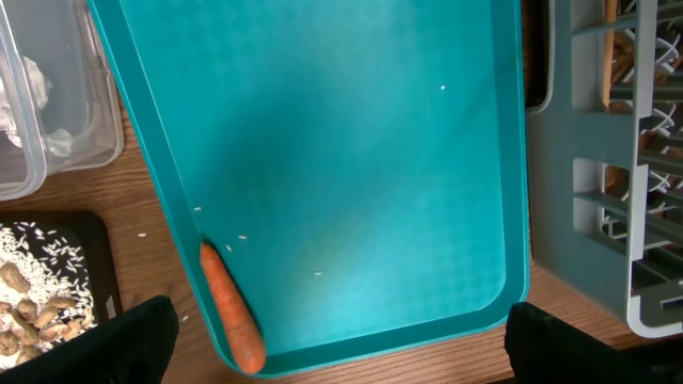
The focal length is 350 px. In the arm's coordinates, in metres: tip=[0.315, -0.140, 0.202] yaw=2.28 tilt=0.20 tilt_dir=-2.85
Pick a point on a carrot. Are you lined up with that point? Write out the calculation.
Carrot: pixel (245, 340)
Spot straight below the gripper: (321, 167)
Error right in the image ≈ -0.069 m
Error up in the image ≈ -0.151 m
Image right, in the arm's axes = (cos(yaw), sin(yaw)) = (cos(2.28), sin(2.28)) = (-0.651, 0.759)
Image up, in the arm's axes = (-sin(yaw), cos(yaw)) = (-0.759, -0.651)
Move = error right × image right + error up × image up = -0.069 × (-0.651, 0.759) + (-0.151) × (-0.759, -0.651) = (0.160, 0.046) m
New position = tip + move = (0.315, -0.140) + (0.160, 0.046) = (0.475, -0.094) m
Distance to move = √(0.160² + 0.046²) = 0.166 m
Lined up (within 0.02 m)? 0.166 ≥ 0.02, so no
